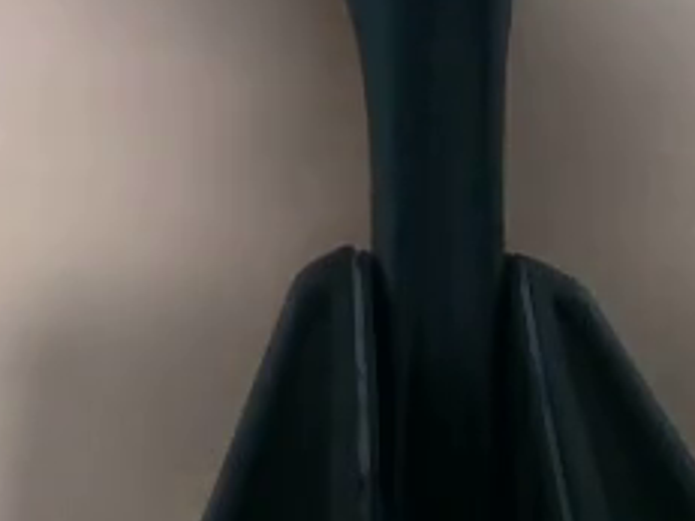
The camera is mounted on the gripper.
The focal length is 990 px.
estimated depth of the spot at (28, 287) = 144mm.
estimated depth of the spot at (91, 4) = 162mm.
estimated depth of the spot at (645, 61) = 161mm.
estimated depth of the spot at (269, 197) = 150mm.
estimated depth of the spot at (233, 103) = 156mm.
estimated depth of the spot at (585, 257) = 147mm.
